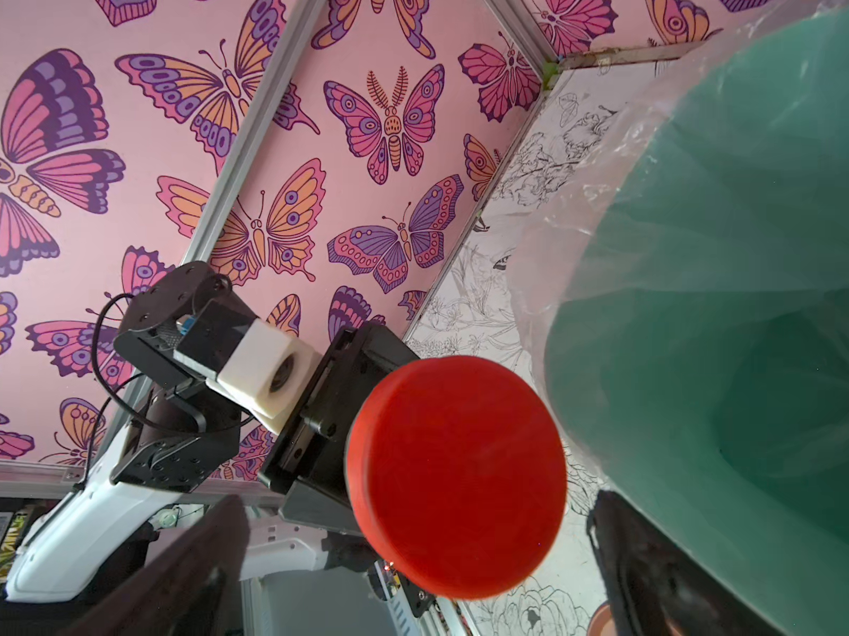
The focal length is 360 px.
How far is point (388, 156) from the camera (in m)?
0.64
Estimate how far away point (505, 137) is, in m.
0.73
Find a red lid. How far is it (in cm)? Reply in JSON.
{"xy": [453, 456], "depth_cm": 10.3}
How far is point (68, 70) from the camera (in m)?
0.43
